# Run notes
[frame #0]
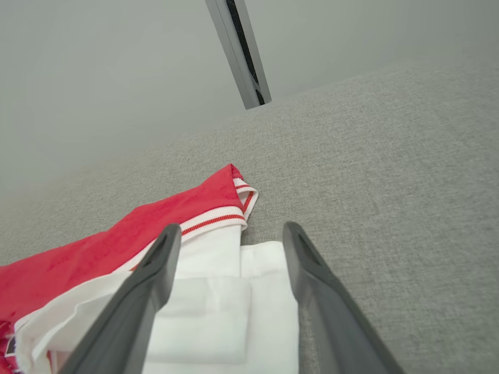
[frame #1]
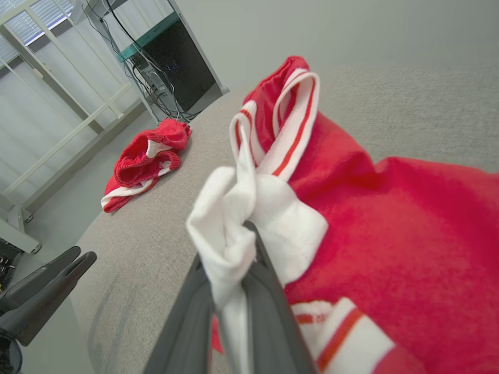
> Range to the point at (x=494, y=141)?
0.177 m
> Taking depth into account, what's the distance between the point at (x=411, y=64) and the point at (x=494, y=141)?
0.193 m
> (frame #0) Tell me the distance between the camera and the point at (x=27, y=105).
0.622 m
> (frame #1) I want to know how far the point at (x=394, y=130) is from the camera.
0.235 m
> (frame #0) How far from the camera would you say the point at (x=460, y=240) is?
0.127 m
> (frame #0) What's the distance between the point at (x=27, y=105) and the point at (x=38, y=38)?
0.182 m
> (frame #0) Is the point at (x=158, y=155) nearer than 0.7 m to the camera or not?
Yes
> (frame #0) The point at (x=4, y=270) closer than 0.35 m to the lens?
Yes
